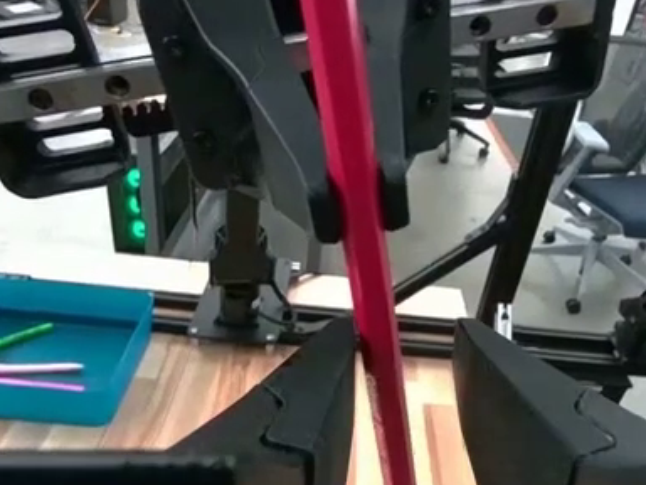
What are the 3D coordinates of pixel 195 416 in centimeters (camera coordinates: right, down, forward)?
(-15.6, 21.6, 68.4)

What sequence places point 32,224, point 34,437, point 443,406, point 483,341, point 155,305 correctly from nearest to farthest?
point 483,341
point 34,437
point 443,406
point 155,305
point 32,224

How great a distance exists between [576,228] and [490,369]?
3042 mm

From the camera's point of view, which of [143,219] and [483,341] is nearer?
[483,341]

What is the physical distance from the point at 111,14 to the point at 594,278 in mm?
6099

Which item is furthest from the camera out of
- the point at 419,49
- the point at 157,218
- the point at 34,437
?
the point at 157,218

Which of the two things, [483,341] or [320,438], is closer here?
[320,438]

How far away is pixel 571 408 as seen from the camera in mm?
67

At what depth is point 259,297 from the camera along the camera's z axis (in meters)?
0.80

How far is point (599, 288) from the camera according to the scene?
2522 millimetres

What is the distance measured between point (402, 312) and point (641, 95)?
2.21 meters

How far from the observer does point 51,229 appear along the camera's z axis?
2687 mm

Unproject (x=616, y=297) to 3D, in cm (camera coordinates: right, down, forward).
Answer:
(139.5, 25.9, 247.6)

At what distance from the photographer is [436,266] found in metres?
0.73

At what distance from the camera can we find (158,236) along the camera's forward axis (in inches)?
84.42

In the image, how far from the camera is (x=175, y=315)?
822 mm

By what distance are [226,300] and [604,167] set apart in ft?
7.48

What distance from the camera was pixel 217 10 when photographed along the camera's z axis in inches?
4.77

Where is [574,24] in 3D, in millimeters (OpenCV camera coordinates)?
(70, -60, 146)

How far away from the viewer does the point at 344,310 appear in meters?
0.85

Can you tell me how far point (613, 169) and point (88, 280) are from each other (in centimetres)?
239.9

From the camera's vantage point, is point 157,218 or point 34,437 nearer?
point 34,437

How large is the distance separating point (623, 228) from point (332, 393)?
241.0cm
